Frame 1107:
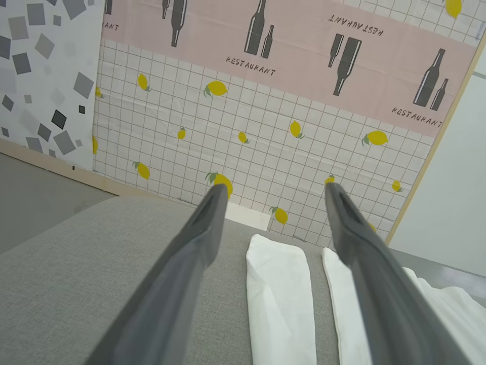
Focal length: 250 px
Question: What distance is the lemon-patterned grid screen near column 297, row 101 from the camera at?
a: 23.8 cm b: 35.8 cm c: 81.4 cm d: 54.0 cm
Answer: c

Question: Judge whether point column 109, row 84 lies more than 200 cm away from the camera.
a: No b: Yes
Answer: a

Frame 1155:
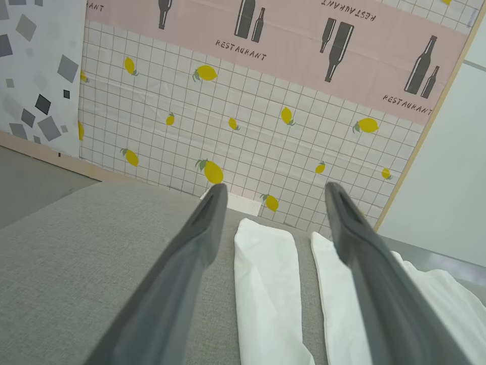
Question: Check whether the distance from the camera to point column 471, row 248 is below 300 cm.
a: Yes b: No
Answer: a

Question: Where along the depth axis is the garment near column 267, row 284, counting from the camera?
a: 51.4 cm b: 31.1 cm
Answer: b

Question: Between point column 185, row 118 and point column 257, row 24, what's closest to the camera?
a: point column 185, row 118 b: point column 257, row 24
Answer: b

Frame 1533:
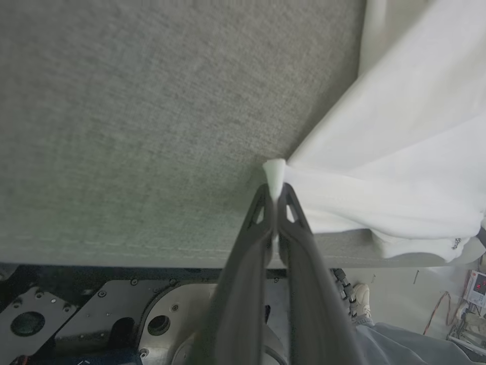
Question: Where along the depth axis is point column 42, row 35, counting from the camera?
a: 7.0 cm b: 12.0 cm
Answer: a

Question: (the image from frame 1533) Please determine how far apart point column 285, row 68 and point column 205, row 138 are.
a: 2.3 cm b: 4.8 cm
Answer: b

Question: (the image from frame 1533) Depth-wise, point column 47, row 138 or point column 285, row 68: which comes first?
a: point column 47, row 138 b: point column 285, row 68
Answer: a

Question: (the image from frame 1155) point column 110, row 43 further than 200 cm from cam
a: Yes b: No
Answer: b

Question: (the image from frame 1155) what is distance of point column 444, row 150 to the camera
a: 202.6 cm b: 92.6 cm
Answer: b

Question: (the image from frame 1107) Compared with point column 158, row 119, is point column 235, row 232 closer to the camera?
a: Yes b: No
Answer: a

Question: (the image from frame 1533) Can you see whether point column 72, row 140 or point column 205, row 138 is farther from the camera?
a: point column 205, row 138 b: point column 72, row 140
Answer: a

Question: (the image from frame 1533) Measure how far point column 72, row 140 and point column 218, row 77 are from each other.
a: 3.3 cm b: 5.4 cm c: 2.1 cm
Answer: b

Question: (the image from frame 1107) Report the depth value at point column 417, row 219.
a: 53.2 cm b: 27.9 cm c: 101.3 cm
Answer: c

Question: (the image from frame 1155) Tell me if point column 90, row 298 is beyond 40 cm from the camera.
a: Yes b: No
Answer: b

